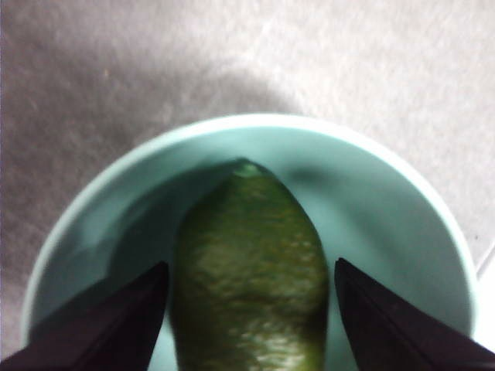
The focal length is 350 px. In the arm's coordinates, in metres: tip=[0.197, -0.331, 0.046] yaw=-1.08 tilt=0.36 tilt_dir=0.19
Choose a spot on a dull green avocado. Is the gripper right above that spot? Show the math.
Dull green avocado: pixel (247, 270)
Where the gripper would land: (256, 270)
Error right in the image ≈ -0.006 m
Error up in the image ≈ 0.006 m
Image right, in the arm's axes = (cos(yaw), sin(yaw)) = (cos(-1.08), sin(-1.08)) = (0.471, -0.882)
Image up, in the arm's axes = (-sin(yaw), cos(yaw)) = (0.882, 0.471)
Move = error right × image right + error up × image up = -0.006 × (0.471, -0.882) + 0.006 × (0.882, 0.471) = (0.002, 0.008) m
Target = tip + move = (0.197, -0.331) + (0.002, 0.008) = (0.199, -0.323) m
Length of the move = √(0.002² + 0.008²) = 0.008 m
Lined up (within 0.02 m)? 0.008 < 0.02, so yes
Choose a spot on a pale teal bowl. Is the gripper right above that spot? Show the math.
Pale teal bowl: pixel (387, 217)
Where the gripper would land: (256, 270)
Error right in the image ≈ 0.042 m
Error up in the image ≈ 0.019 m
Image right, in the arm's axes = (cos(yaw), sin(yaw)) = (cos(-1.08), sin(-1.08)) = (0.471, -0.882)
Image up, in the arm's axes = (-sin(yaw), cos(yaw)) = (0.882, 0.471)
Move = error right × image right + error up × image up = 0.042 × (0.471, -0.882) + 0.019 × (0.882, 0.471) = (0.037, -0.028) m
Target = tip + move = (0.197, -0.331) + (0.037, -0.028) = (0.234, -0.359) m
Length of the move = √(0.037² + (-0.028)²) = 0.046 m
Lined up (within 0.02 m)? 0.046 ≥ 0.02, so no
